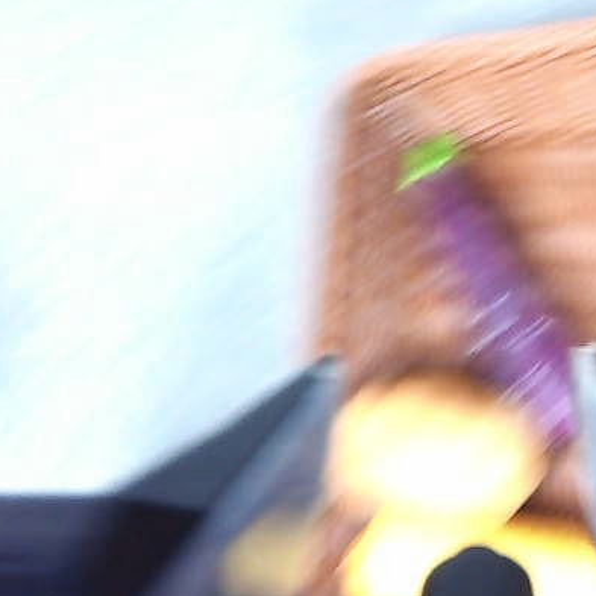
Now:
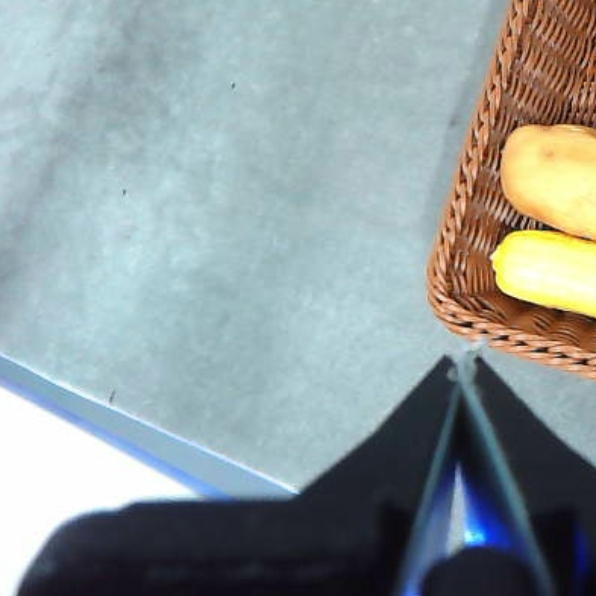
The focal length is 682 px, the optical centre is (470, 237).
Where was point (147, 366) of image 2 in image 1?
out of view
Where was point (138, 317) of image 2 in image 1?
out of view
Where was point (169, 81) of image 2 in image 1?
[26, 342]
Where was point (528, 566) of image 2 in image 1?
on the gripper
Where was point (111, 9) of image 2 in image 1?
out of view
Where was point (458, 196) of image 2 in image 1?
hidden
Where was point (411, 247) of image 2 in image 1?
hidden
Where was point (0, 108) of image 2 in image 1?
out of view
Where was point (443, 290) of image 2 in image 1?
out of view
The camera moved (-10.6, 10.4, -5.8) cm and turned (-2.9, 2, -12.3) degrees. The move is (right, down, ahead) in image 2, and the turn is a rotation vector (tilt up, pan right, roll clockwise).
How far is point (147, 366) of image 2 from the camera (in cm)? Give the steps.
Same point in image 1: out of view, so can't triangulate
Depth by eye ≈ 48.8 cm
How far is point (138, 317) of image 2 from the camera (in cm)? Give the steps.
Same point in image 1: out of view, so can't triangulate
Depth by eye ≈ 50.1 cm
